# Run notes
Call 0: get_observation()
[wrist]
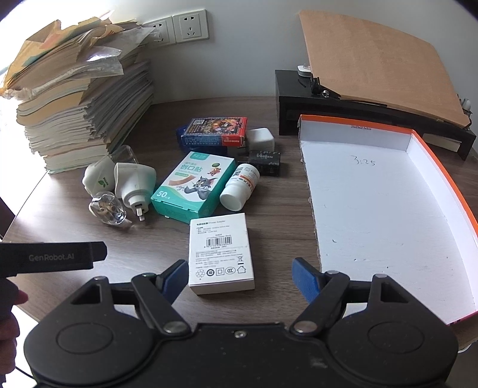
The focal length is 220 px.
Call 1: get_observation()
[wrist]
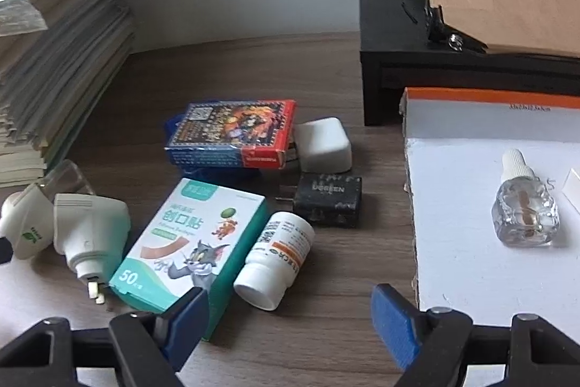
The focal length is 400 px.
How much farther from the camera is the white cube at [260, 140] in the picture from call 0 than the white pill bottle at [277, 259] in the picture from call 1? 0.092 meters.
